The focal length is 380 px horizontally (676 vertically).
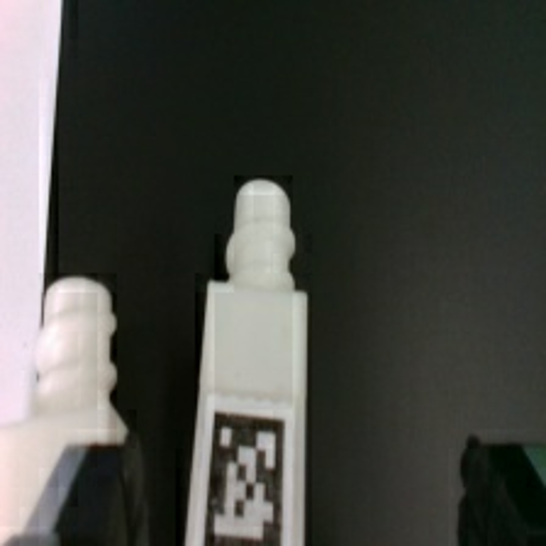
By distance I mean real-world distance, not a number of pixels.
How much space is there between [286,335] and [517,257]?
111 mm

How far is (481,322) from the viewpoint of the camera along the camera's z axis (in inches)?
6.00

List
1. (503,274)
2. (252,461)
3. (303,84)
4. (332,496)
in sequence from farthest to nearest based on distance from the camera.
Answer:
(303,84), (503,274), (332,496), (252,461)

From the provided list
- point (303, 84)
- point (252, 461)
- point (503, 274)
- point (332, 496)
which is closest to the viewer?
point (252, 461)

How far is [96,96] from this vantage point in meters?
0.170

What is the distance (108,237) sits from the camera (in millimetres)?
152

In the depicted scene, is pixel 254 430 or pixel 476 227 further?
pixel 476 227

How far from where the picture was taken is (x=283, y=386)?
107 mm

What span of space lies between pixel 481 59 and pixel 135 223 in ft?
0.550

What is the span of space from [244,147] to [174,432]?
0.074m

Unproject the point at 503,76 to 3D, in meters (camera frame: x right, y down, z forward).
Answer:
(0.110, -0.052, 0.187)

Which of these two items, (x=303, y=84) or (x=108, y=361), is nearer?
(x=108, y=361)

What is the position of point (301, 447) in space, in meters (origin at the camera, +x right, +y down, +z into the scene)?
(0.006, 0.027, 0.103)

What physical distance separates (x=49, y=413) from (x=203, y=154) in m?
0.083

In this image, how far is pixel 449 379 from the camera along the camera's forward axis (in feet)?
0.478

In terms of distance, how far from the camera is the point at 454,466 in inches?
5.40

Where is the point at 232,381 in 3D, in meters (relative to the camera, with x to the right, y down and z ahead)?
(-0.012, 0.018, 0.107)

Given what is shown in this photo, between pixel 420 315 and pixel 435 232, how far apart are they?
0.024 metres

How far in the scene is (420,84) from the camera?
183 millimetres

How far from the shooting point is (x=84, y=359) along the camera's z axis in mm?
116

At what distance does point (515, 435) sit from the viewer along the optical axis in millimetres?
141

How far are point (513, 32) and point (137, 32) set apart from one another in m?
0.185

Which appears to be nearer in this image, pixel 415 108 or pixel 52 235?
pixel 52 235
